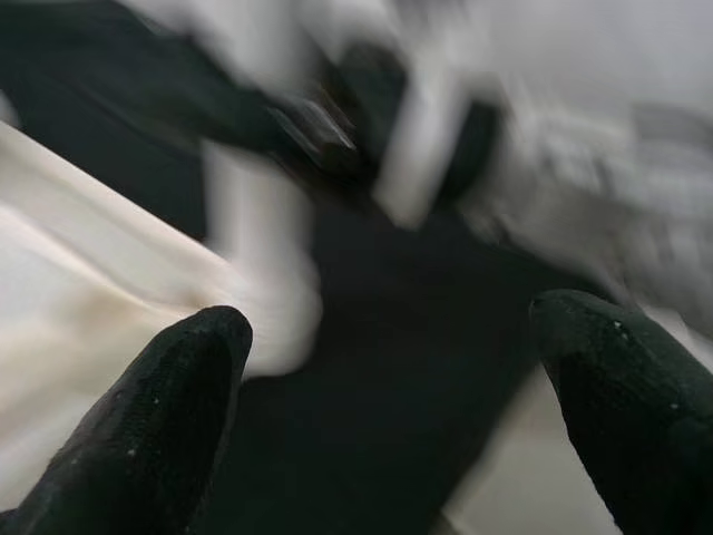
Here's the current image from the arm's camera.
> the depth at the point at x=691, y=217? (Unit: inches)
14.1
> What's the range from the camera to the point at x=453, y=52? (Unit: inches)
16.1
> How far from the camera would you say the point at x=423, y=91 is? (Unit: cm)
44.1
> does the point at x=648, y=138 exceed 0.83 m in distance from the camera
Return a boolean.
false
